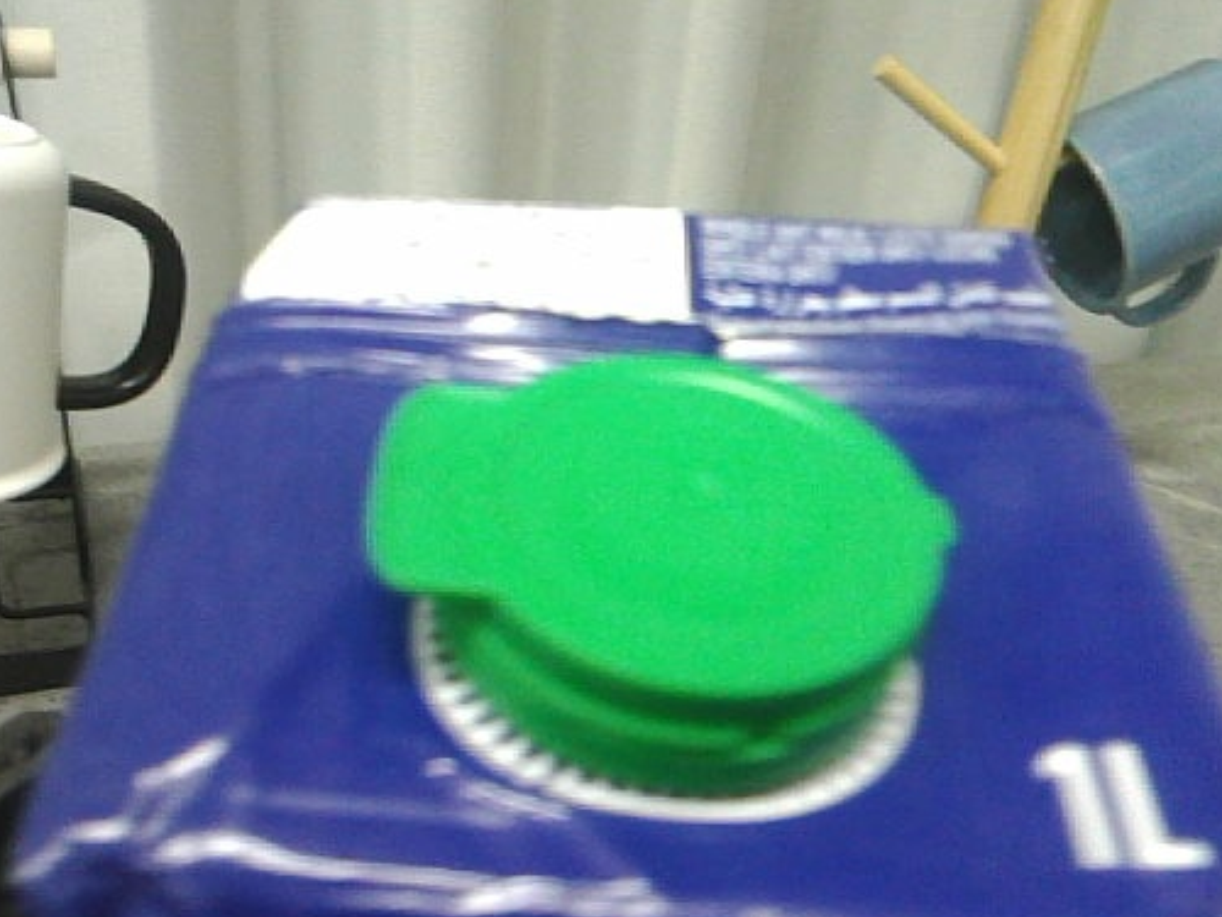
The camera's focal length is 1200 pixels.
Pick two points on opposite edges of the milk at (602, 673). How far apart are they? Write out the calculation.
Physical span: about 6.7 cm
Opposite edges: (84, 673), (1211, 673)
Apparent span = 1211 - 84 = 1127 px
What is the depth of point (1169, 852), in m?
0.07
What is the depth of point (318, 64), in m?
0.49
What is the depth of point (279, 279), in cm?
9.5
